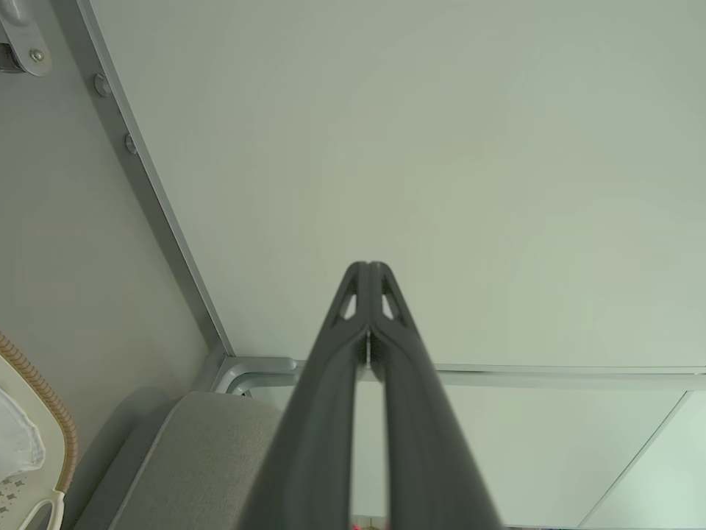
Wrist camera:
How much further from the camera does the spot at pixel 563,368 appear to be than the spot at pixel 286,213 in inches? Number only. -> 6.4
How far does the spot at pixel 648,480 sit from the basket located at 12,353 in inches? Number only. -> 56.0
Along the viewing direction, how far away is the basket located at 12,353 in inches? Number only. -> 12.7
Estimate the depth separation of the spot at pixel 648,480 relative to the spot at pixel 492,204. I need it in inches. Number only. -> 15.7
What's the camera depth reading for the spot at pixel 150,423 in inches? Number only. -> 26.2
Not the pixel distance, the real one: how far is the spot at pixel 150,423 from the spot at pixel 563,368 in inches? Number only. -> 33.9
